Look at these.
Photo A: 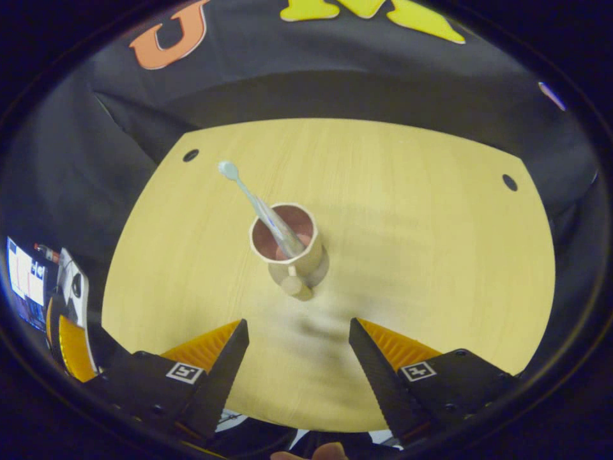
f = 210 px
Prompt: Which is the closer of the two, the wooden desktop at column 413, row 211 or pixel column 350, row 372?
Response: Pixel column 350, row 372 is the nearer one.

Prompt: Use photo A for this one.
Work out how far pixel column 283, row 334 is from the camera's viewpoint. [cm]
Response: Depth: 24.4 cm.

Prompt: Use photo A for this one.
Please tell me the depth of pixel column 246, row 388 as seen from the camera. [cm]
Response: I'd estimate 20.6 cm.

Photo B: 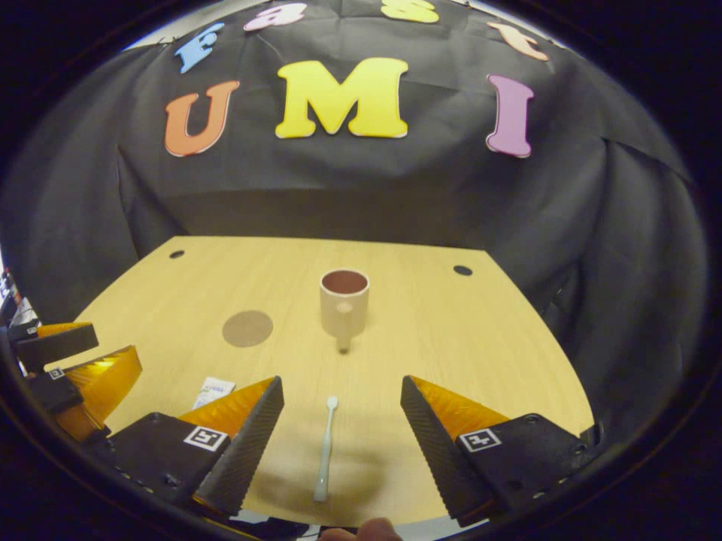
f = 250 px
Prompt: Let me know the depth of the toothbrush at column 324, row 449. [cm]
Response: That's 20.2 cm.

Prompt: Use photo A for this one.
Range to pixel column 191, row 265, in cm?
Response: Its depth is about 30.6 cm.

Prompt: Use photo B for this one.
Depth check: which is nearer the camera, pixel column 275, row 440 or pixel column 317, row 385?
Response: Pixel column 275, row 440 is the nearer one.

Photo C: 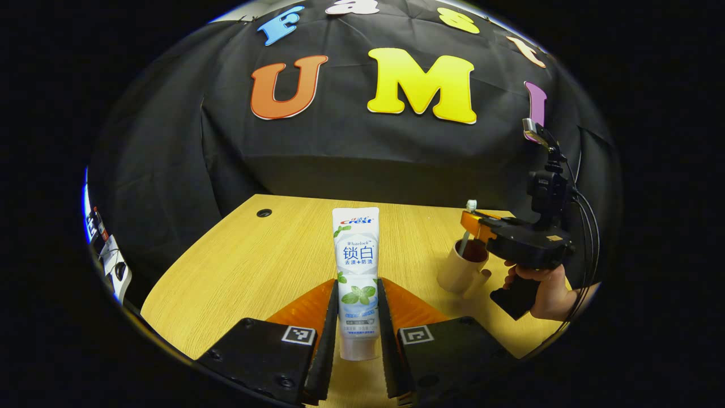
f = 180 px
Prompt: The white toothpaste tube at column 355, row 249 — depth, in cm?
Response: Somewhere near 13.6 cm.

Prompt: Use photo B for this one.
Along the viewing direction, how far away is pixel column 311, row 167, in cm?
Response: 59.8 cm from the camera.

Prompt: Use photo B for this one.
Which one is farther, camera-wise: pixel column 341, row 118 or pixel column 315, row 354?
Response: Looks like pixel column 341, row 118.

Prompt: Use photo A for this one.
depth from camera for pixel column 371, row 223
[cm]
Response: Close to 29.5 cm.

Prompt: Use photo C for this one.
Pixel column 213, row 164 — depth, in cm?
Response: I'd estimate 52.9 cm.

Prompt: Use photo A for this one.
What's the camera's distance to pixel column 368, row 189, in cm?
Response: Its depth is about 32.1 cm.

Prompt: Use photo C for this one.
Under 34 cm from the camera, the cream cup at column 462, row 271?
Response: yes

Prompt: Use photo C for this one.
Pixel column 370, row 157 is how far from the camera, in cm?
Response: Depth: 53.1 cm.

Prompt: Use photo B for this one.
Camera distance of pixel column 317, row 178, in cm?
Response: Close to 61.4 cm.

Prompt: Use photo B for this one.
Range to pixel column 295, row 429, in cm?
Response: The depth is 22.6 cm.

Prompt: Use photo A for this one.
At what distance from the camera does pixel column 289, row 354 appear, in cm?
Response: The camera is 23.0 cm from pixel column 289, row 354.

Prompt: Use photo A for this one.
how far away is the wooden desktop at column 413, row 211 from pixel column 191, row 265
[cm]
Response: It comes to 38.0 cm.

